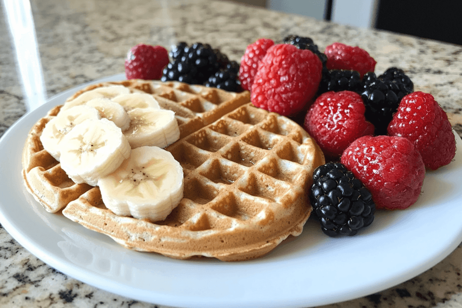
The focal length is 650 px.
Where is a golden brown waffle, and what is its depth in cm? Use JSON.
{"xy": [217, 179], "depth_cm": 27.4}
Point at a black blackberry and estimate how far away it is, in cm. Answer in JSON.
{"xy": [340, 200], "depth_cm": 23.9}
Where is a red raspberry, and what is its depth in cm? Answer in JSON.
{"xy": [386, 169], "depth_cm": 24.5}
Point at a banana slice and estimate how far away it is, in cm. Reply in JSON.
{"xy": [144, 185], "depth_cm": 24.3}
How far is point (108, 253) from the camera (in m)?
0.23
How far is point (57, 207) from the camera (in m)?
0.25
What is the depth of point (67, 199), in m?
0.25
